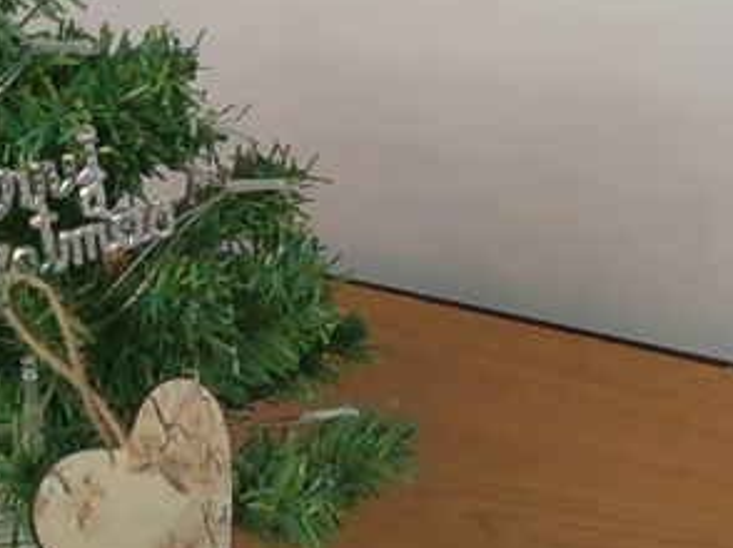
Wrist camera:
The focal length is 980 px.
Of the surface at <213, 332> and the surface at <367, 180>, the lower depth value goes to the surface at <213, 332>.
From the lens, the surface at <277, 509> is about 0.351 m away.
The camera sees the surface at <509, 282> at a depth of 0.778 m.
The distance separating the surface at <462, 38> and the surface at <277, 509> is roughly 0.421 m.
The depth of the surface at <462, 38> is 0.677 m.
